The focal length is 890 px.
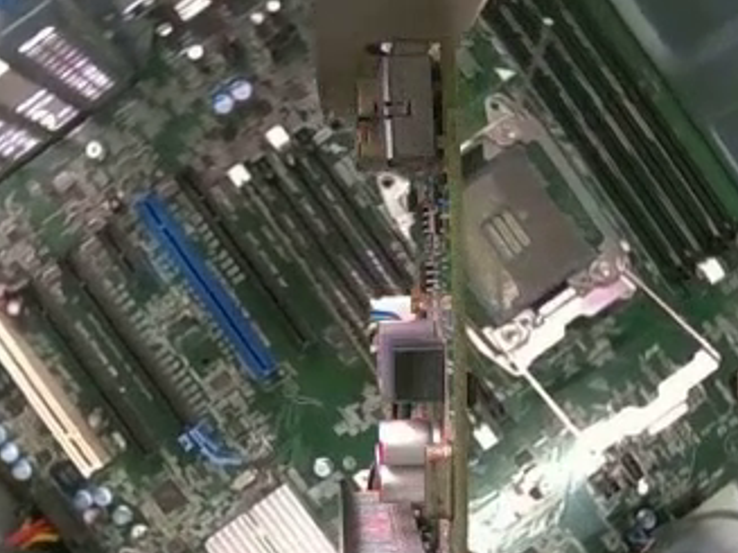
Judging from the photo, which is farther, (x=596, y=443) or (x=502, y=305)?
(x=502, y=305)

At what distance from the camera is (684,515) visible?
1.237ft

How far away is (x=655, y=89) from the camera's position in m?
0.379

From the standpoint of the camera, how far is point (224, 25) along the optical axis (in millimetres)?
375

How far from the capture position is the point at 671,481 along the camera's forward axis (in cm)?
37.7

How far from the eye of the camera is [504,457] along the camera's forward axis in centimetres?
37.6

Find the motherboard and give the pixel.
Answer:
[666,355]

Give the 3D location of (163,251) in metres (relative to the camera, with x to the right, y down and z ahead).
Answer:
(-0.087, -0.010, 0.374)

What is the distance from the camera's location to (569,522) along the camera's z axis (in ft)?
1.235

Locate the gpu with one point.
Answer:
(420, 378)

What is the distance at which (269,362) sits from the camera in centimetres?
37.3

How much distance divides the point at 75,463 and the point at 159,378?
49mm

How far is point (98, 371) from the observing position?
0.370 meters

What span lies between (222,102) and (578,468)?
8.43 inches

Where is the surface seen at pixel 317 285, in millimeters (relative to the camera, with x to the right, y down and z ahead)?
(-22, 4, 374)

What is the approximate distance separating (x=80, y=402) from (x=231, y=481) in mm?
73
